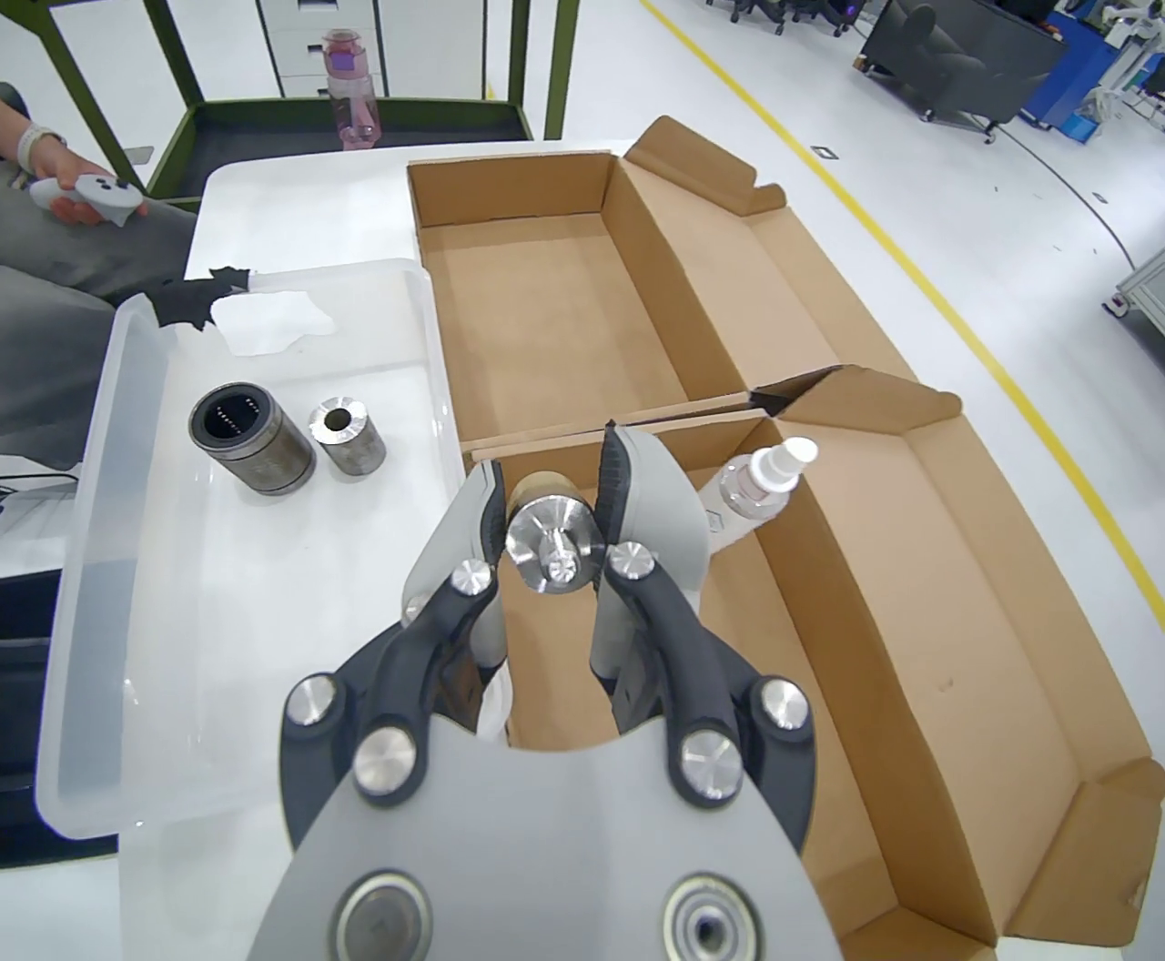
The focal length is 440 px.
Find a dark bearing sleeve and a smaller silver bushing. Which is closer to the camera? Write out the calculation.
Dark bearing sleeve: pixel (249, 437), depth ~ 25.9 cm
Smaller silver bushing: pixel (346, 437), depth ~ 28.6 cm
Comparison: 25.9 < 28.6
Closer to the camera: dark bearing sleeve
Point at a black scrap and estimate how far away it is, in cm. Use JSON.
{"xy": [195, 298], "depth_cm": 27.4}
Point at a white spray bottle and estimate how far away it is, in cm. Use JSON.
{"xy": [760, 480], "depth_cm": 22.2}
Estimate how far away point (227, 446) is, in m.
0.26
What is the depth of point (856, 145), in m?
2.06
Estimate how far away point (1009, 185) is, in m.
2.16
